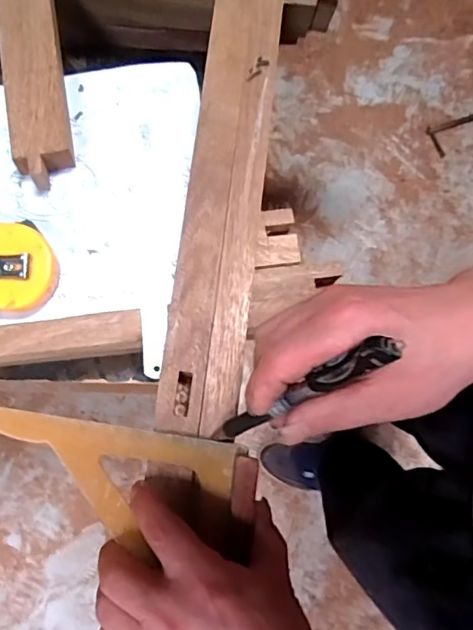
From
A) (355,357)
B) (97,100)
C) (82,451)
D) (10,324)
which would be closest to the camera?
(355,357)

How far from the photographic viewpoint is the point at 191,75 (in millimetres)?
449

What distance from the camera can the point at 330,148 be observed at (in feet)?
4.418

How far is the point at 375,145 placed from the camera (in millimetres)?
1349

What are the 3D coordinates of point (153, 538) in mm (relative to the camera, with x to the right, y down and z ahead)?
(-50, 129, 301)

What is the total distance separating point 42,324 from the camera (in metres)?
0.399

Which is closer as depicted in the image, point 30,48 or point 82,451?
point 82,451

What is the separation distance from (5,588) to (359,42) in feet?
5.007

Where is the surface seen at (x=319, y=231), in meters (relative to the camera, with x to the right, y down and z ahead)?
(0.183, -0.196, 1.292)

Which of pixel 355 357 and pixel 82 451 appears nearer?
pixel 355 357

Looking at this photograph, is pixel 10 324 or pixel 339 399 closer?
pixel 339 399

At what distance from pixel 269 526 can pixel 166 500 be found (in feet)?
0.216

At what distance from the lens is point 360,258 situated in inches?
50.23

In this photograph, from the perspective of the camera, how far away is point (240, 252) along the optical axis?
15.13 inches

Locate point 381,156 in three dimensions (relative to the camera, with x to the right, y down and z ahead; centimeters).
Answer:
(33.5, -38.1, 134.5)

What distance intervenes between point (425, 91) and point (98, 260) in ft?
4.017

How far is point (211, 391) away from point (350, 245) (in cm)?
100.0

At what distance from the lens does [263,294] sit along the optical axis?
16.77 inches

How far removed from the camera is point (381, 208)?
132.8 centimetres

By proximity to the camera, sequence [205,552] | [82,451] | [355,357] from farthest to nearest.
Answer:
[82,451]
[205,552]
[355,357]

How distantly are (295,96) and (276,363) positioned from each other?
1.218 metres

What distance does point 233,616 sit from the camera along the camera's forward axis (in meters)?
0.273

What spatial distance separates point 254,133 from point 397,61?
115.4 cm
